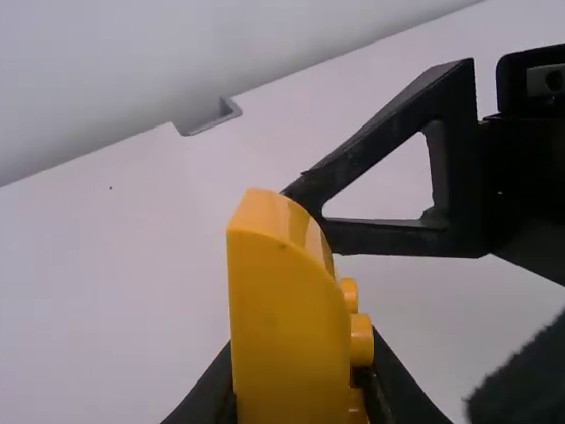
Question: As seen in the photo, which lies farther from the camera: the yellow block at [283, 333] or pixel [207, 56]?
Answer: pixel [207, 56]

Question: Estimate the camera's range to pixel [465, 308]. Use millimetres. Just the number.
Answer: 278

Question: What's the camera depth reading for pixel [157, 107] in millimetres? Just the number.
Answer: 406

Question: Which object has the greater depth, pixel [130, 299] or pixel [121, 27]?
Answer: pixel [121, 27]

Question: Has pixel [203, 63] got more than 700mm of space between it and the camera? (Y/N)
Answer: N.

